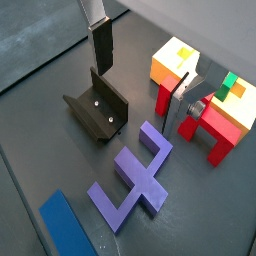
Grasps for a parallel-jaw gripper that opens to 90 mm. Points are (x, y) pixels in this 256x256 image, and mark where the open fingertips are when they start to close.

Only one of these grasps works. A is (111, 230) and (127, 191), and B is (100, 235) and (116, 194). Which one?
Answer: B

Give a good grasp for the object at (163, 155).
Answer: [[111, 165], [140, 160]]

